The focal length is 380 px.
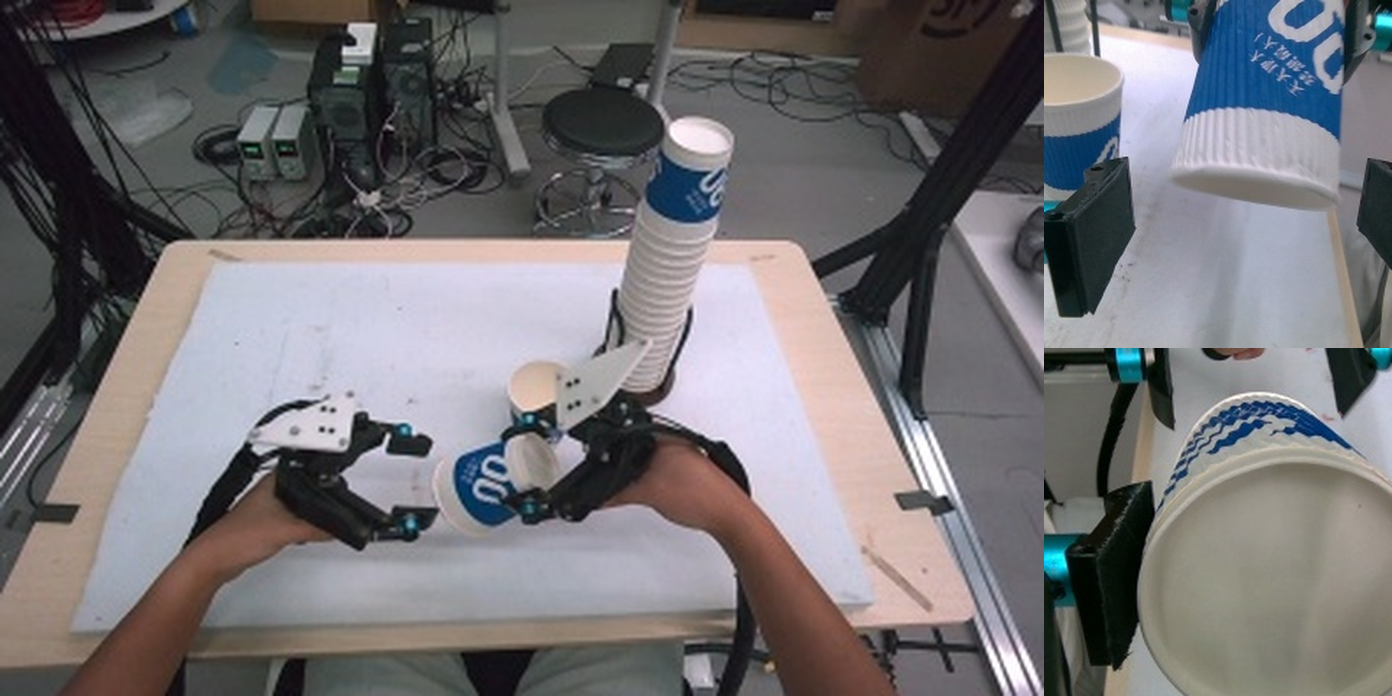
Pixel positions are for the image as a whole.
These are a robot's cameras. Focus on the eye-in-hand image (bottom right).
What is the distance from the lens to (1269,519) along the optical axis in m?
0.075

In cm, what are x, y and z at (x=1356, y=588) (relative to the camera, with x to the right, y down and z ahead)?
(2.9, 1.4, 7.8)

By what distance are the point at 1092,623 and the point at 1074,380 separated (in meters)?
1.482

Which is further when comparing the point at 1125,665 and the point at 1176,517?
the point at 1125,665

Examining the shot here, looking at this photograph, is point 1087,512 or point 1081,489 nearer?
point 1087,512

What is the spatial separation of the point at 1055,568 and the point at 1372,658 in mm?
72

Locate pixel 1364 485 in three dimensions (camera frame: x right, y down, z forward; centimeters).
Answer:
(2.8, -0.7, 7.2)

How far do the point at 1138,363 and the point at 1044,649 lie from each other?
0.386 feet

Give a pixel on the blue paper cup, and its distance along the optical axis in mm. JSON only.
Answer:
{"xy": [1284, 599], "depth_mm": 80}

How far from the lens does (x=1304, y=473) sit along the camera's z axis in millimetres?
72

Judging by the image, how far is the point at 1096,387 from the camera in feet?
4.439

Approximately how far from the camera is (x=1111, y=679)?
0.217 m

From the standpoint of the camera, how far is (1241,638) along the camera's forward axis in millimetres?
84

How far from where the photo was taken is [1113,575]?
8.3 centimetres

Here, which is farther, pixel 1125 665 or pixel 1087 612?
pixel 1125 665

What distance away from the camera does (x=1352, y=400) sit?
159mm

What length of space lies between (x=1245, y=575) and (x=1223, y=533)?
1.0 cm

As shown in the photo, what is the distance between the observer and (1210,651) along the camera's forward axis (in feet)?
0.280
